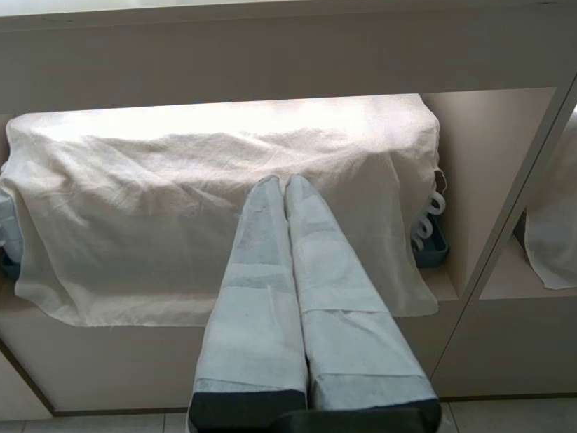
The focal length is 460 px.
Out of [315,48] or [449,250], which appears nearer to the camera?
[315,48]

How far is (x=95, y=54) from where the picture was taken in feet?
1.461

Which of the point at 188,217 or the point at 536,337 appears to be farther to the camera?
the point at 536,337

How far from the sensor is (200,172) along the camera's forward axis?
74.9cm

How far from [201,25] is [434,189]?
1.635ft

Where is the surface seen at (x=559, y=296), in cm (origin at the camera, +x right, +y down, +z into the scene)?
(46.0, 13.7, 82.6)

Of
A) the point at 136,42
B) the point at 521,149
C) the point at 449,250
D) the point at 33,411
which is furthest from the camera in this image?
the point at 33,411

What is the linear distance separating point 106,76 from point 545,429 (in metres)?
1.148

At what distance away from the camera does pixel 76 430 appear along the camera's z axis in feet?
3.282

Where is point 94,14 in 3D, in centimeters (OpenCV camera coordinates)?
(-18.3, -19.1, 41.4)

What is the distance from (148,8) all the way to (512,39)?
362 millimetres

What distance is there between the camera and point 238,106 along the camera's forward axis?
2.658ft

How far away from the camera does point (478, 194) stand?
0.723 m

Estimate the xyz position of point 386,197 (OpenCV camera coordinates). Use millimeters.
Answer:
(154, -31, 745)

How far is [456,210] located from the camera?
0.796 metres

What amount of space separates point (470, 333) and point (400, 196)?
320 mm

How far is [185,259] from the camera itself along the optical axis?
2.541 ft

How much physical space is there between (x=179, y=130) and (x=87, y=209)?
20.5 cm

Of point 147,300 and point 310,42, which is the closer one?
point 310,42

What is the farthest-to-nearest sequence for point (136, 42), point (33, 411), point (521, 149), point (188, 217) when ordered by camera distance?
point (33, 411), point (188, 217), point (521, 149), point (136, 42)

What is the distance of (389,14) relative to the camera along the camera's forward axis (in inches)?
17.68

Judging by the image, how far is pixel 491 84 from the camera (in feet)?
1.709
